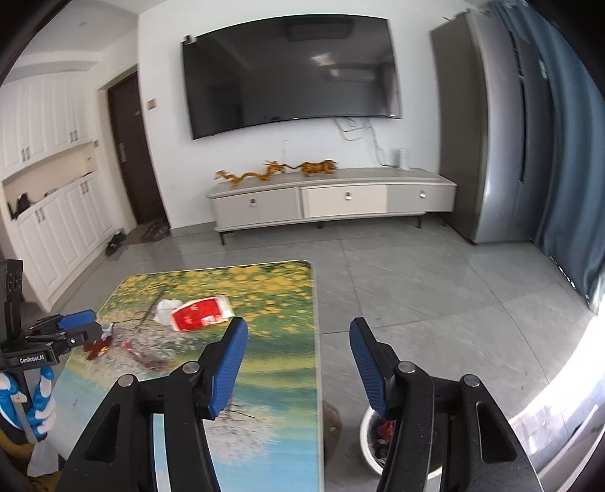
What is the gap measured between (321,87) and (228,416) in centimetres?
176.5

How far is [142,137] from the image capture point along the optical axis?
1945 mm

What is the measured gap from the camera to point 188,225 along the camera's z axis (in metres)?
1.938

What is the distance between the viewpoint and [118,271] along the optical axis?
5.278 feet

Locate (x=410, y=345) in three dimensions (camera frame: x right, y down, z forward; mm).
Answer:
(447, 329, 819)

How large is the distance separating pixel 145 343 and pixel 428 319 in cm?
104.1

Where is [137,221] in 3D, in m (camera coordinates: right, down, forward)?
(-2.149, -0.563, 2.540)

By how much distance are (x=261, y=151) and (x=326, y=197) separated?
61.7cm

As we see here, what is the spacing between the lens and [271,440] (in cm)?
23.2

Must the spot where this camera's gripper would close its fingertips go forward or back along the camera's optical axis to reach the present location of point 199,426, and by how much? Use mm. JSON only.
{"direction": "back", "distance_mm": 77}

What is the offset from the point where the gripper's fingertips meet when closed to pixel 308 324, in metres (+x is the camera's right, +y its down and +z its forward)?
(0.016, 0.070, 0.267)

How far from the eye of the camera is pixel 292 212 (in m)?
1.561

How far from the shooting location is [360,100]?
131.0 cm

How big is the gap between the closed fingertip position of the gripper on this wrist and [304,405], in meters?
0.211

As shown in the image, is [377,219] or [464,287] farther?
[377,219]

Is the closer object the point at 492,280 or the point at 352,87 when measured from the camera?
the point at 492,280

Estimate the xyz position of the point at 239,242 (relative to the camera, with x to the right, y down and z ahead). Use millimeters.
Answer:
(-444, -159, 1698)

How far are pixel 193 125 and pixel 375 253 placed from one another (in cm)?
158.8

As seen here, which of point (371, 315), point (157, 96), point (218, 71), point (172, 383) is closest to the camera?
point (172, 383)

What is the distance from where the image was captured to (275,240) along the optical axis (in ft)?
5.456

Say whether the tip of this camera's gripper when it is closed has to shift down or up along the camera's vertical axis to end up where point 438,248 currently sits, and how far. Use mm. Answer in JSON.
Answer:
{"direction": "up", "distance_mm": 143}

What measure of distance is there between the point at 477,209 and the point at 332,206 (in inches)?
40.94

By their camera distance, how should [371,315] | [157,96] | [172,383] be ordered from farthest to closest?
[157,96] → [371,315] → [172,383]

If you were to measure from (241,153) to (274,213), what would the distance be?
551 mm

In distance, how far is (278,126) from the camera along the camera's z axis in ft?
4.839

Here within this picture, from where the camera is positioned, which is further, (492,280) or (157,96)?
(157,96)

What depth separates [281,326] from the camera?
15.74 inches
